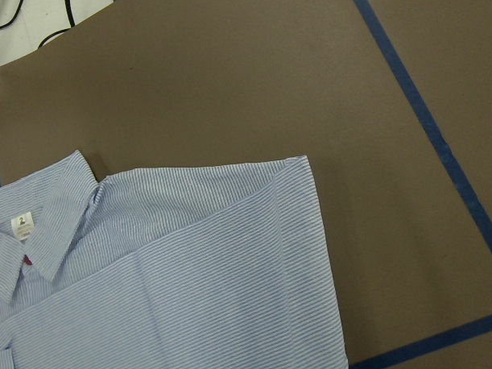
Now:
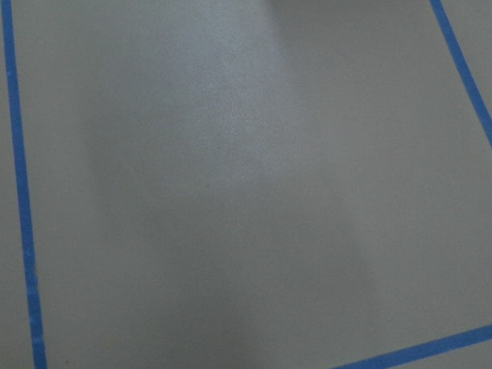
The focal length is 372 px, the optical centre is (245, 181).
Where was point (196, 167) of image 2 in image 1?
out of view
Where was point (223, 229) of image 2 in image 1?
out of view
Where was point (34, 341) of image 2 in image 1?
[469, 206]
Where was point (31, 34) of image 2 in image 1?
out of view
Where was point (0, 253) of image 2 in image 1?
[395, 130]
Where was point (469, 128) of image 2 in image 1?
out of view
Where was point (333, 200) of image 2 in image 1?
out of view
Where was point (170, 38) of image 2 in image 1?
out of view
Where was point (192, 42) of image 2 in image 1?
out of view
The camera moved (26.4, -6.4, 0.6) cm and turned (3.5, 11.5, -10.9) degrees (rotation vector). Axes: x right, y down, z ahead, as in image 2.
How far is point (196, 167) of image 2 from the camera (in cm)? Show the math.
Same point in image 1: out of view, so can't triangulate
Estimated depth ≈ 31.9 cm
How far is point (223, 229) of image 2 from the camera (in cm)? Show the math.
Same point in image 1: out of view, so can't triangulate
Estimated depth ≈ 30.6 cm
